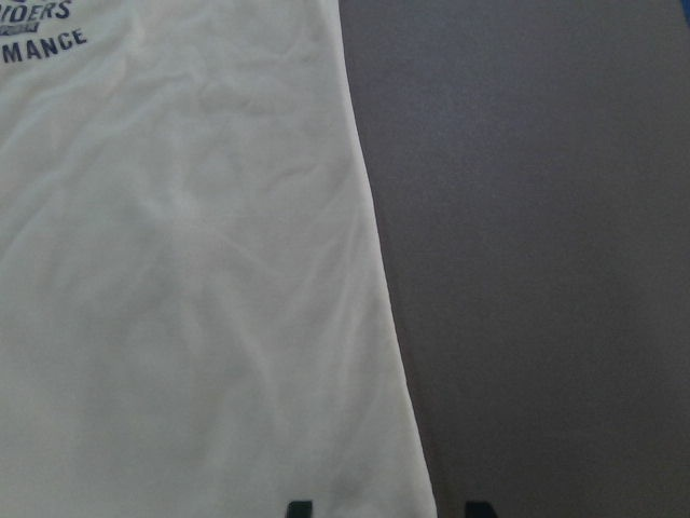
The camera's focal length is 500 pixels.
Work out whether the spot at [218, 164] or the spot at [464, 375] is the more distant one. spot at [218, 164]
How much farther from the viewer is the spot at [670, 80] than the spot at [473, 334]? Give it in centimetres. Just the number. 4.4
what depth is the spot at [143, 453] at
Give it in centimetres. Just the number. 16.3
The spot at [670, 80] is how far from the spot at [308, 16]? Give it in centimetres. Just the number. 16.9
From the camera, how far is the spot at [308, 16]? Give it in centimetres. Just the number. 24.0
